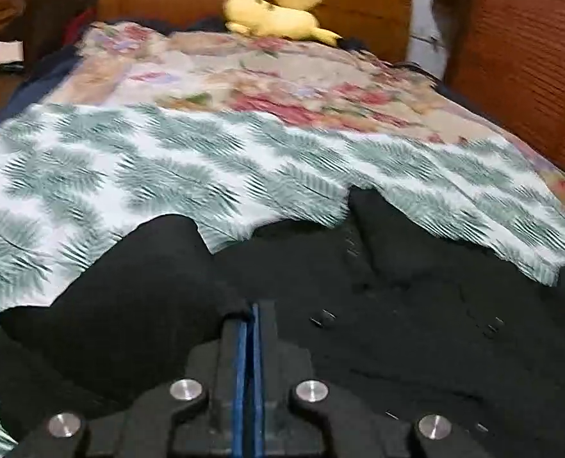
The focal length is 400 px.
1. Give the 3D distance separating pixel x=91, y=129 and pixel x=397, y=441. Measure in centimeters. A rough figure will do.
~75 cm.
2. Which one is more distant from the lens: pixel x=401, y=4 or pixel x=218, y=311?
Pixel x=401, y=4.
3. For the log: distance between pixel x=218, y=311 and pixel x=401, y=4, in centimeters? A rough figure will do.
~201 cm.
